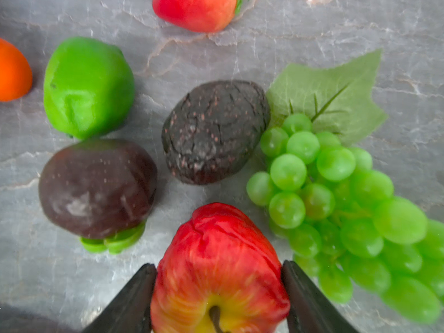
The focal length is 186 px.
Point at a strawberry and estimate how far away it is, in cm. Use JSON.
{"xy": [196, 12], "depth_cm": 13.5}
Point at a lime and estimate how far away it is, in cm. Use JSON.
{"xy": [87, 86], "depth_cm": 11.2}
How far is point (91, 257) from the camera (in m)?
0.142
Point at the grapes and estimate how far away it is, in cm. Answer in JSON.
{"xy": [331, 187], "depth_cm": 10.3}
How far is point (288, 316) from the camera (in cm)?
8.5
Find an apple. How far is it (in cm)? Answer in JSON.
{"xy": [216, 239], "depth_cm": 8.4}
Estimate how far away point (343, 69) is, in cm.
10.6
